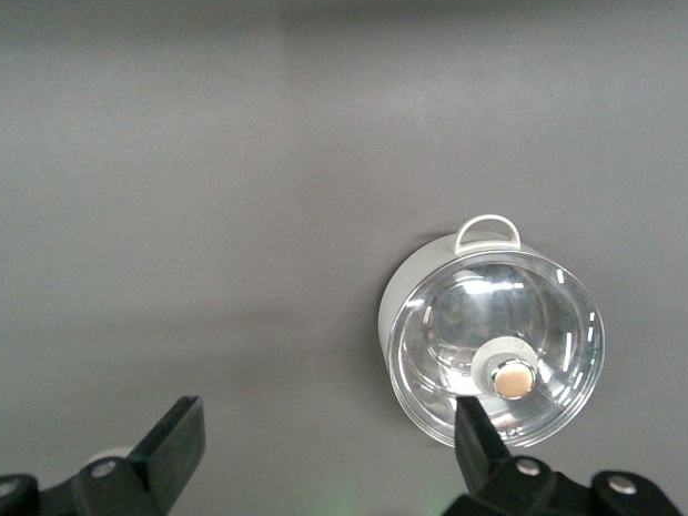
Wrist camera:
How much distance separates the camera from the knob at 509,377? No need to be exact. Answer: 16 in
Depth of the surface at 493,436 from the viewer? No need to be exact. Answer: 5 in
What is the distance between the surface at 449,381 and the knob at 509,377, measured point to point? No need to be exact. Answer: 5 in
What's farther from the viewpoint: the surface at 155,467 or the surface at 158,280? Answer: The surface at 158,280
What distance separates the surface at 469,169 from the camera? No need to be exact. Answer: 22 in
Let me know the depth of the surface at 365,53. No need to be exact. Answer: 21 in
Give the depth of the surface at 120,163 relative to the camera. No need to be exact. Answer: 22 in
